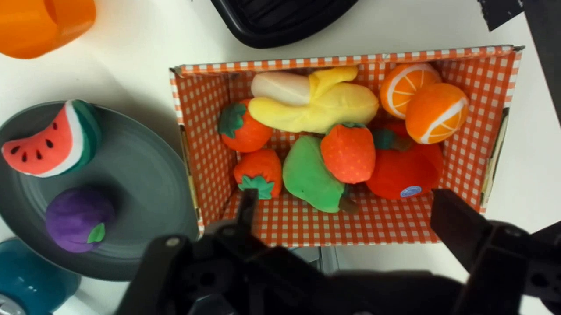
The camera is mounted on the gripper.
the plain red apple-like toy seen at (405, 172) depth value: 296 mm
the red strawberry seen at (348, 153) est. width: 50 mm
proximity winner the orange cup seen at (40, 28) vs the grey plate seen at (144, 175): the orange cup
